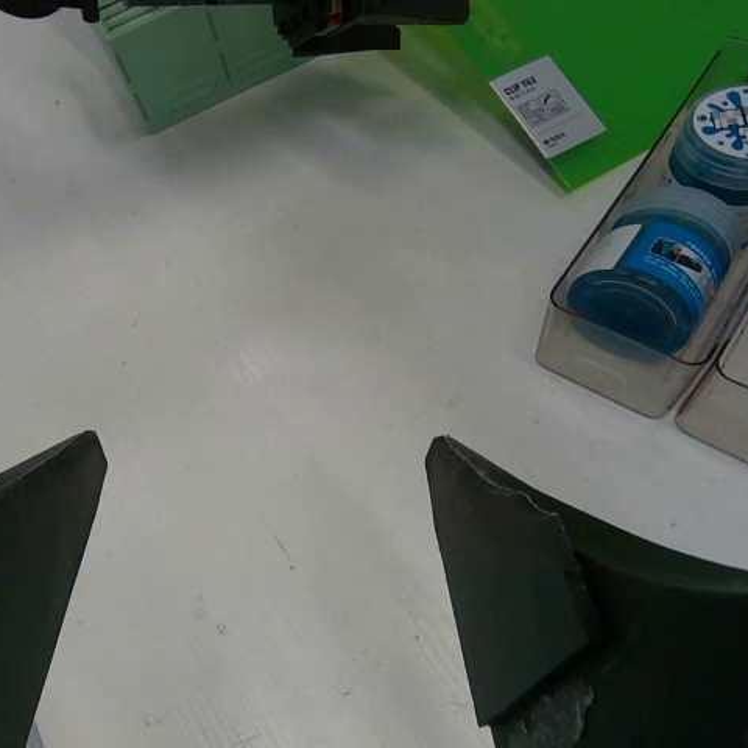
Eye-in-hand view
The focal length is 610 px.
Quick check: width of the blue-labelled jar at (655, 271)?

5.9 cm.

What's the distance from my viewpoint to the blue-labelled jar at (655, 271)?

30.2 cm.

How big is the blue-labelled jar at (655, 271) along its longest side?

8.7 cm.

